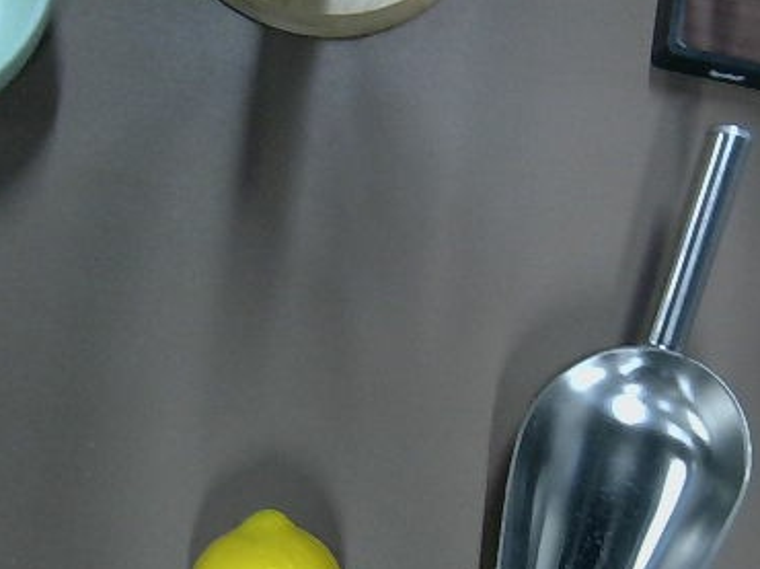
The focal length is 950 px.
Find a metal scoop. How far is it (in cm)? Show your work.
Location: (631, 457)
Endpoints: (570, 370), (750, 460)
Size in pixels = √((750 − 570)² + (460 − 370)²) = 201 px
Actual size ≈ 8.3 cm
Depth = focal length × actual size ÷ size in pixels = 950 × 8.3 ÷ 201 = 39.2 cm
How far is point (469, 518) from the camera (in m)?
0.409
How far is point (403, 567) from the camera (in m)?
0.403
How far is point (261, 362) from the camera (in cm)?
40.0
